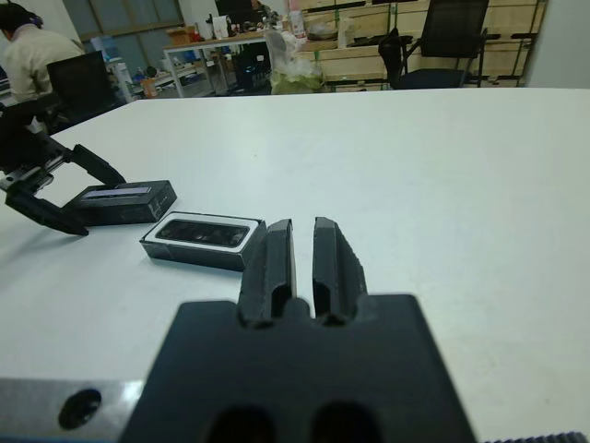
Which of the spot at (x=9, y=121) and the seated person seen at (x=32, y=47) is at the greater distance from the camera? the seated person seen at (x=32, y=47)
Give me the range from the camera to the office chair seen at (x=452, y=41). 1727 mm
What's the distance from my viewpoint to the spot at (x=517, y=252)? 214 mm
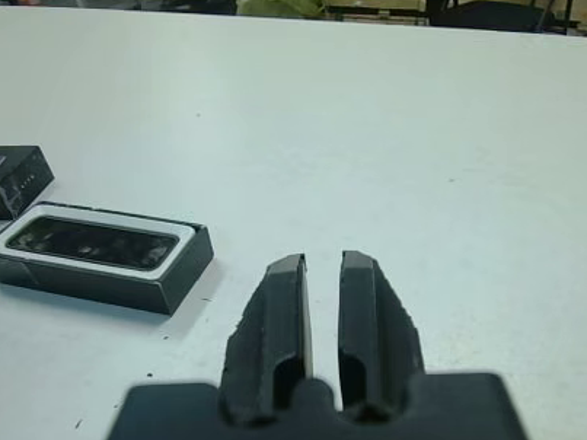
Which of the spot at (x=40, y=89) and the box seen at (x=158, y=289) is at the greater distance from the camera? the spot at (x=40, y=89)
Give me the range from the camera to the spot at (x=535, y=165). 310 mm
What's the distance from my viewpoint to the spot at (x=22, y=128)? 408 mm
